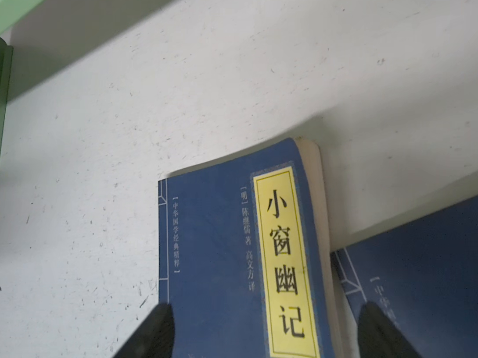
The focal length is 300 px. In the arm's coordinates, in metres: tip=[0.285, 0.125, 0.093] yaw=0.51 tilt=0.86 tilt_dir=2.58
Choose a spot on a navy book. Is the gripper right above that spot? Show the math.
Navy book: at (224, 253)
Going straight down, the gripper lands at: (324, 285)
Error right in the image ~ -0.065 m
Error up in the image ~ 0.012 m
Image right, in the arm's axes = (cos(yaw), sin(yaw)) = (cos(0.51), sin(0.51)) = (0.873, 0.488)
Image up, in the arm's axes = (-sin(yaw), cos(yaw)) = (-0.488, 0.873)
Move = error right * image right + error up * image up = -0.065 * (0.873, 0.488) + 0.012 * (-0.488, 0.873) = (-0.063, -0.021) m
New position = tip + move = (0.285, 0.125) + (-0.063, -0.021) = (0.222, 0.104) m
Length of the move = sqrt((-0.063)**2 + (-0.021)**2) = 0.066 m
Lined up (within 0.02 m)? 0.066 >= 0.02, so no
